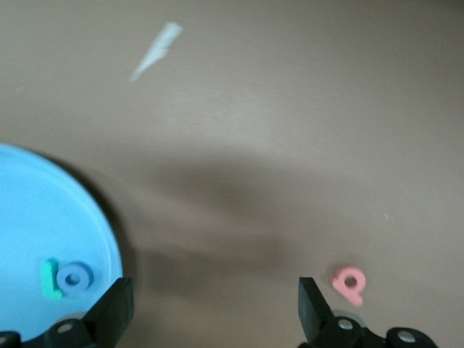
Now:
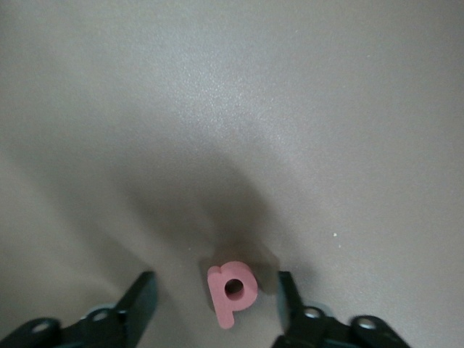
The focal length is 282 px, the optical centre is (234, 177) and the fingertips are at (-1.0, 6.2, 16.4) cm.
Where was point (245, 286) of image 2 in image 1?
[357, 280]
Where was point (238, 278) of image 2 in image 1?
[351, 276]
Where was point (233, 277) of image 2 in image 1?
[348, 276]
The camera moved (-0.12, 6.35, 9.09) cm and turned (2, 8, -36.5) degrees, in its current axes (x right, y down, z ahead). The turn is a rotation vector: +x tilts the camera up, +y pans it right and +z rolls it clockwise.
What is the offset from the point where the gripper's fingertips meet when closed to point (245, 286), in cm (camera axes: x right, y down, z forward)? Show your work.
Match in image 1: (357, 280)
Lens distortion: too large to triangulate
Depth ≈ 14.6 cm
Right of the camera = (x - centre x) * depth / focal length = (245 - 234) * 14.6 / 282 = 0.6 cm
Down from the camera = (y - centre y) * depth / focal length = (286 - 177) * 14.6 / 282 = 5.6 cm
Offset = (right, down, depth) - fingertips = (0.6, 5.6, 14.6) - (-1.0, 6.2, 16.4) = (1.6, -0.6, -1.8) cm
Between the fingers? yes
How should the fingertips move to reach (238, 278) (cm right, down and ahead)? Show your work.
Match in image 1: (351, 276)
Lens distortion: too large to triangulate
Depth ≈ 14.5 cm
Right of the camera = (x - centre x) * depth / focal length = (238 - 234) * 14.5 / 282 = 0.2 cm
Down from the camera = (y - centre y) * depth / focal length = (278 - 177) * 14.5 / 282 = 5.2 cm
Offset = (right, down, depth) - fingertips = (0.2, 5.2, 14.5) - (-1.0, 6.2, 16.4) = (1.2, -1.0, -1.9) cm
Between the fingers? maybe
